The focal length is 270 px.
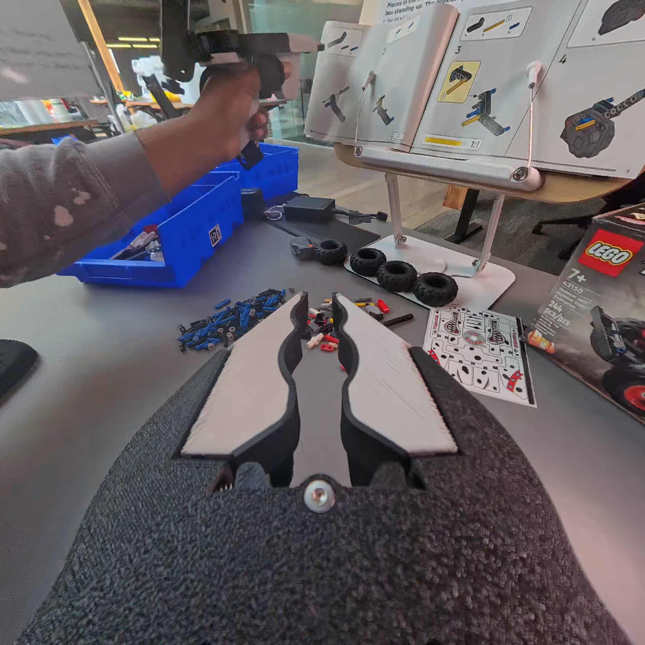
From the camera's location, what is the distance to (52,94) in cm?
165.6

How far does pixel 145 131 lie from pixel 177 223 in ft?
0.384

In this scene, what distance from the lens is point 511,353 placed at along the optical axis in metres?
0.296

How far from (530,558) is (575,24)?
365mm

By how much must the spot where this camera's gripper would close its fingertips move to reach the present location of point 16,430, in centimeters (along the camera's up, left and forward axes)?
(-11.8, 29.2, 10.6)

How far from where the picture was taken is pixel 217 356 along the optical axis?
0.092 meters

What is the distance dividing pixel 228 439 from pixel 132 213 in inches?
13.55

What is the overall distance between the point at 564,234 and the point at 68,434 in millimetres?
2697

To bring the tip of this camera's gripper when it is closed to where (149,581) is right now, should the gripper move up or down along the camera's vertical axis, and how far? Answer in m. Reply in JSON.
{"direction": "down", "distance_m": 0.054}

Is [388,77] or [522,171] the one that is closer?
[522,171]

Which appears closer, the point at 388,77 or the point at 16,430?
the point at 16,430

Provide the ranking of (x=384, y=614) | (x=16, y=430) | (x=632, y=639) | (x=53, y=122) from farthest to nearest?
(x=53, y=122) → (x=16, y=430) → (x=632, y=639) → (x=384, y=614)

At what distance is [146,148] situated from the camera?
0.291 meters

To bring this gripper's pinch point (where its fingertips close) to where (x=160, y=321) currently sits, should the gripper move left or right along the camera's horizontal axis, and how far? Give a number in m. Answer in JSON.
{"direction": "left", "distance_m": 0.222}

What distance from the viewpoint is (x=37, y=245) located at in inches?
10.46

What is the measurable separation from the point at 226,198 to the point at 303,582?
0.583 m

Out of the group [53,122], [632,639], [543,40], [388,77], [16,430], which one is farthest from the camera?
[53,122]

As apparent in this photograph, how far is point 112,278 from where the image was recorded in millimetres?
407

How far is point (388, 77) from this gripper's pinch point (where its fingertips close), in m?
0.332

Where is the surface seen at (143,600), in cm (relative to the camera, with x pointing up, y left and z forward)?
(-4.1, 2.6, 4.0)

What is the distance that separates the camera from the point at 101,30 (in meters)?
4.598

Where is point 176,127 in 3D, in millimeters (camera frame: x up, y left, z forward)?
(218, 163, 303)

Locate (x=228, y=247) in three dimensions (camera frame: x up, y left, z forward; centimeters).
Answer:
(14.7, 18.3, 52.9)

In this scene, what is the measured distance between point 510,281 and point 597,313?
17.2cm

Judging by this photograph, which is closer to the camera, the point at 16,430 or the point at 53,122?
the point at 16,430

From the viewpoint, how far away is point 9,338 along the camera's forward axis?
0.358 meters

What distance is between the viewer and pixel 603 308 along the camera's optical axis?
227 mm
